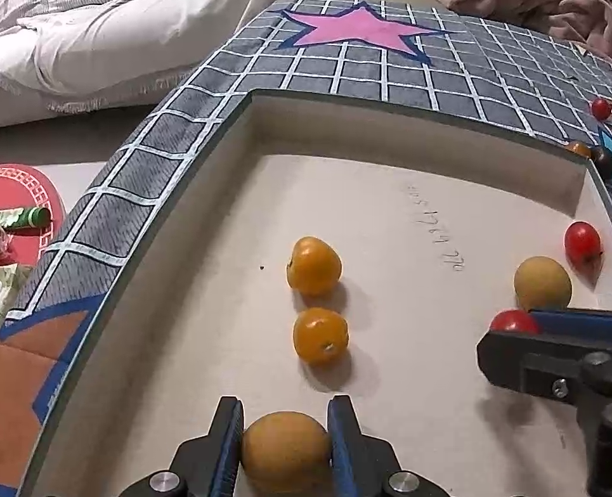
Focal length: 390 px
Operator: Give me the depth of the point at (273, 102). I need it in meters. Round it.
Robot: 0.22 meters
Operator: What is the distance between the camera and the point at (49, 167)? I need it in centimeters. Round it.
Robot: 119 centimeters
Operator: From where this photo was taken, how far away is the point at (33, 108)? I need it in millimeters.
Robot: 1123 millimeters
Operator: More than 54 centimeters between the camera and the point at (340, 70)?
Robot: no
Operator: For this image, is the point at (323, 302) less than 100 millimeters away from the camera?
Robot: no
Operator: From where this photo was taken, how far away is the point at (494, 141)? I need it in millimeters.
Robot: 202 millimeters
